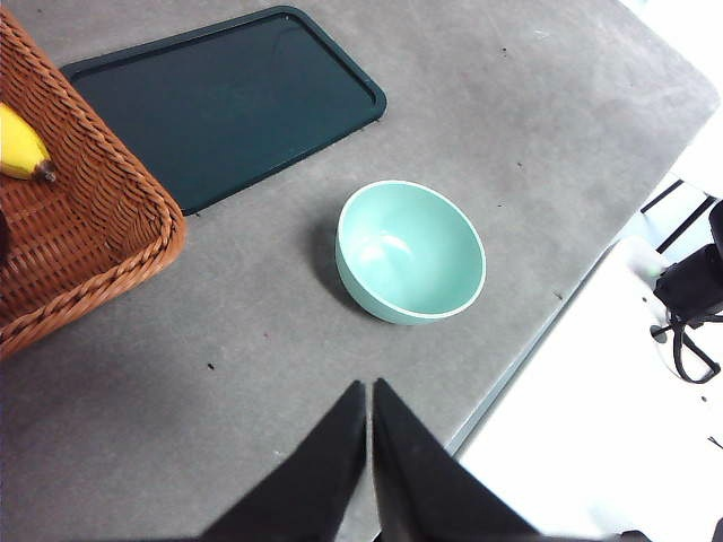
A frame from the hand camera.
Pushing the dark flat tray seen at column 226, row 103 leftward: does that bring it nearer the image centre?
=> No.
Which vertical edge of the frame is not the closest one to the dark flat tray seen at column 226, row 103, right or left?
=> Right.
